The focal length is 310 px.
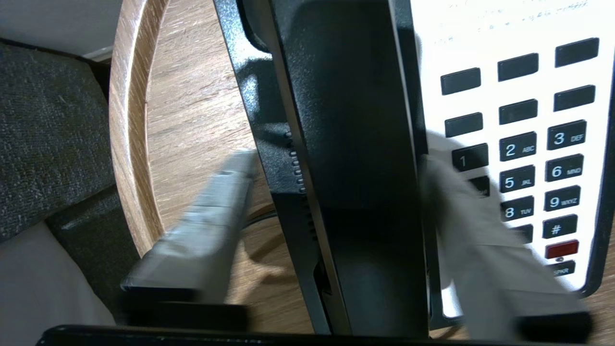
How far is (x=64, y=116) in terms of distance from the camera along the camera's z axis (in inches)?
20.55

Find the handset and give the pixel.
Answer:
(355,144)

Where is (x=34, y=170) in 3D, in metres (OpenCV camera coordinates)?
(-0.387, -0.010, 0.437)

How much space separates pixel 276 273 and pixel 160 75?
0.435 feet

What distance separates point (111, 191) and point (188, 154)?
52.7 centimetres

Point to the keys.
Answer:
[529,148]

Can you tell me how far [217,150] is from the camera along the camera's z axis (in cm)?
17.6

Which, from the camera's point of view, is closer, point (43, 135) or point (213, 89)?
point (213, 89)

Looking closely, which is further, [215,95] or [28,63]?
[28,63]

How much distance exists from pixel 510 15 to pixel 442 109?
46mm

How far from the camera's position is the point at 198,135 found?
174 millimetres

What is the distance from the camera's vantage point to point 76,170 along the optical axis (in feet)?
1.661

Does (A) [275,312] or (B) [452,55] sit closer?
(B) [452,55]

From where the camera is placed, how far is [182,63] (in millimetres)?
165

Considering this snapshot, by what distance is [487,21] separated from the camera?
12.7cm

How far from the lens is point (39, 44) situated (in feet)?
1.688

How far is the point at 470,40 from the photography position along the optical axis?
0.127 metres

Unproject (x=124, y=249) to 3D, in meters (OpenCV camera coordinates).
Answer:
(-0.349, 0.138, 0.588)

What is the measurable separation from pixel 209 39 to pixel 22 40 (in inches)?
20.40
